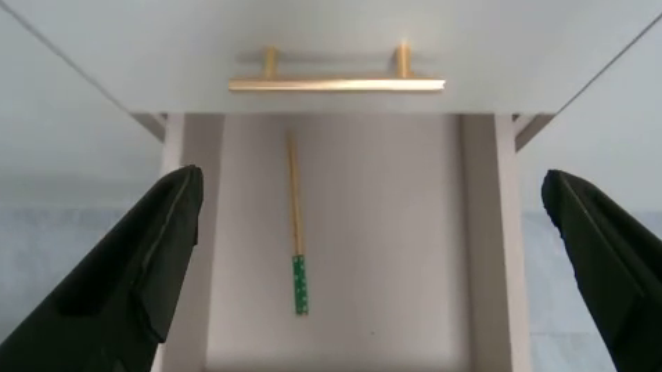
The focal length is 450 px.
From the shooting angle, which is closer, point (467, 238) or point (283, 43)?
point (283, 43)

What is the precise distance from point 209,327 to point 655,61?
0.515 meters

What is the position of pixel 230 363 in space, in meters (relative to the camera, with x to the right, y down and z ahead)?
(-0.119, 0.212, 0.546)

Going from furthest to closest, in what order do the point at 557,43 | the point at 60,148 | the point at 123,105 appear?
the point at 60,148 > the point at 123,105 > the point at 557,43

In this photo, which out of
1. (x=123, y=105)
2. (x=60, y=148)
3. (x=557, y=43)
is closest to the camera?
(x=557, y=43)

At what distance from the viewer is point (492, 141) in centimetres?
45.5

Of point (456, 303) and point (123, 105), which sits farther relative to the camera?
point (456, 303)

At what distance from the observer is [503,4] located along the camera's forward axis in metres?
0.255

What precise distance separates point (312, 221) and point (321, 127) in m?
0.123

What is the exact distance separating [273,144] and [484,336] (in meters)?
0.339

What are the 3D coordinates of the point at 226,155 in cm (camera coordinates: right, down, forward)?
(-13.3, -3.9, 58.9)

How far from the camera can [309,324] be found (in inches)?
21.62

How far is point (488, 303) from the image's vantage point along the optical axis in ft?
1.543

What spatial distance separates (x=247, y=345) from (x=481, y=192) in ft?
1.071

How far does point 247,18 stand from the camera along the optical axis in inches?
10.81

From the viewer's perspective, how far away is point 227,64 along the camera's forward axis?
32.9cm

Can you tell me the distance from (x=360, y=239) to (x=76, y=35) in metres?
0.371

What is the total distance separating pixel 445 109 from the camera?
16.13 inches

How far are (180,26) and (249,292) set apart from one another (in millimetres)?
359

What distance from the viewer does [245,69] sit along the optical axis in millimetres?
338

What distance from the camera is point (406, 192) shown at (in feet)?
1.872

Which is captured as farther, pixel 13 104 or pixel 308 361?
pixel 308 361

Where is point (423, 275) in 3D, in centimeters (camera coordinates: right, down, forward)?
(11.2, 10.9, 55.0)
